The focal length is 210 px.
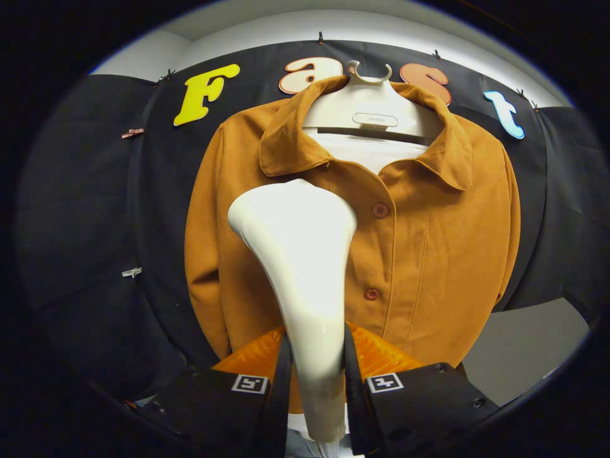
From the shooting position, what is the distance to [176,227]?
0.69 meters

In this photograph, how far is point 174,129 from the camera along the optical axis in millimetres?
625

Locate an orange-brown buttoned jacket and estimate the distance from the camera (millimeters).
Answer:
[428,254], 183 millimeters

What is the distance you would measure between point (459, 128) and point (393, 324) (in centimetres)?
26.9

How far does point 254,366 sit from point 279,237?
8.2 cm

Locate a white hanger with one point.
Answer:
(368, 105)

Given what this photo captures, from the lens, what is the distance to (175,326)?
75.8cm

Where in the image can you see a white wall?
(288, 28)

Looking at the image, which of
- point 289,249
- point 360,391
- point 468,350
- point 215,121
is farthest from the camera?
point 215,121

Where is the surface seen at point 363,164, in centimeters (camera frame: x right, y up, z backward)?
(5.4, 7.0, -18.2)

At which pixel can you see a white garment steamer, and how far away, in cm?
[298,254], 11.5 cm

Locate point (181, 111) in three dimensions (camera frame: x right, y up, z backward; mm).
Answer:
(-519, 562, -606)

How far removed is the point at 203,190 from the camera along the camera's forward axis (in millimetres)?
251

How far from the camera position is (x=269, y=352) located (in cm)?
9.5

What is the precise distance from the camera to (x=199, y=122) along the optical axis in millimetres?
611

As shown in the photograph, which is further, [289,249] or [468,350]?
[468,350]

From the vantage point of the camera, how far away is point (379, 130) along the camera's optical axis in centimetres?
18.7

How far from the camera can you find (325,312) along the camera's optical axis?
108 millimetres

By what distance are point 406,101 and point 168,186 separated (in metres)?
0.82

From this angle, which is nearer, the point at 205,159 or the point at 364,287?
the point at 364,287

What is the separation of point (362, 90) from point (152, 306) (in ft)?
3.92
